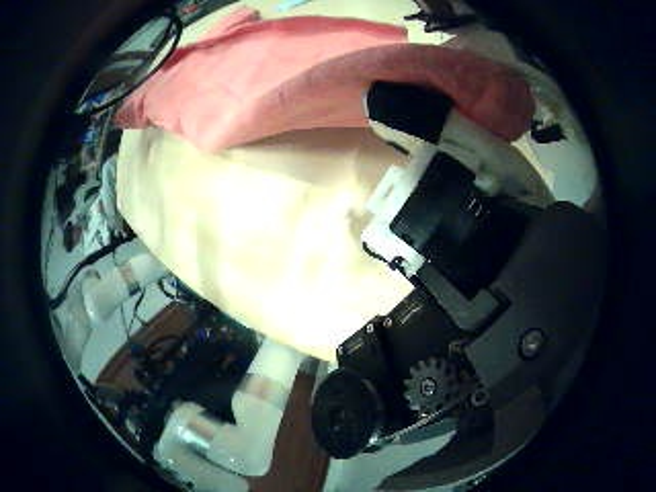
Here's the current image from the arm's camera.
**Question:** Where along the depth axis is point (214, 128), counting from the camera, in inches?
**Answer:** 6.3 inches.

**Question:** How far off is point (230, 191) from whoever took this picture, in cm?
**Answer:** 18.9 centimeters.

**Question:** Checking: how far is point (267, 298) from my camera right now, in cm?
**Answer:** 23.9 centimeters.

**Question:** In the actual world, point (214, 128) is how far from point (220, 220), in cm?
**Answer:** 14.0 centimeters.

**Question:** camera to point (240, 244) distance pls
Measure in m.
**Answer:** 0.214 meters.

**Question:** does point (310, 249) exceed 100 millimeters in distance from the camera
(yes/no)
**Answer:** Yes.

